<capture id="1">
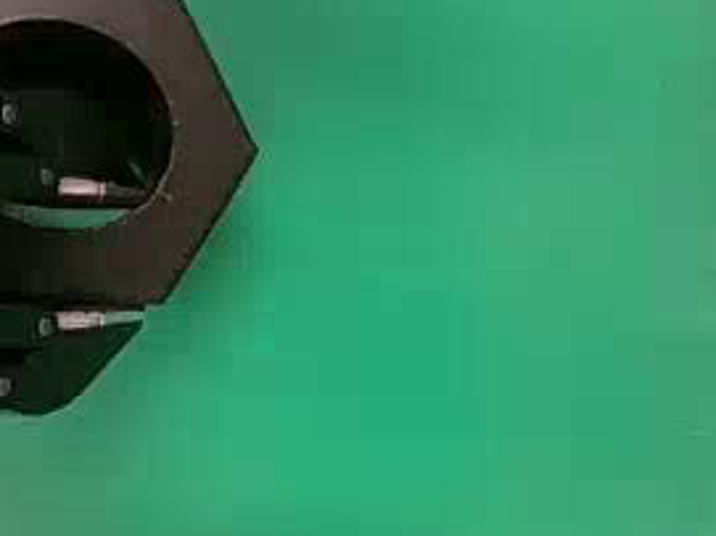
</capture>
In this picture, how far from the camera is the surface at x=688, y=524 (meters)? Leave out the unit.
0.359
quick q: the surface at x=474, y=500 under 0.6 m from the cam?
yep
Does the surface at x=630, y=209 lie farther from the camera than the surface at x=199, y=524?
yep
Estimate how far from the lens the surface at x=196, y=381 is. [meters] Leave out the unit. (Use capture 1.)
0.252
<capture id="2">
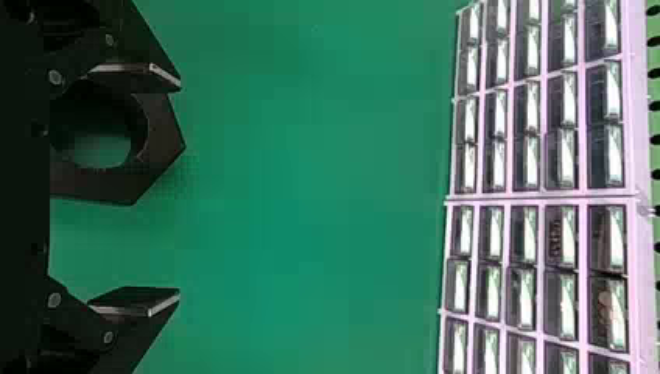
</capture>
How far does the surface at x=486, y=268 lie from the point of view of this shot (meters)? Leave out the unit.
0.452
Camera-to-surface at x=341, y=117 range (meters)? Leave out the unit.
0.419
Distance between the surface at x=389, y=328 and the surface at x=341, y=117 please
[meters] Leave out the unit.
0.278
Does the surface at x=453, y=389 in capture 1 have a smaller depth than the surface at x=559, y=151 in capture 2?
yep
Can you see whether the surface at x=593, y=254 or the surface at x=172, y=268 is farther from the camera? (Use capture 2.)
surface at x=593, y=254
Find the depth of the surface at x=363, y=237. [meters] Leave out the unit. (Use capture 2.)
0.425
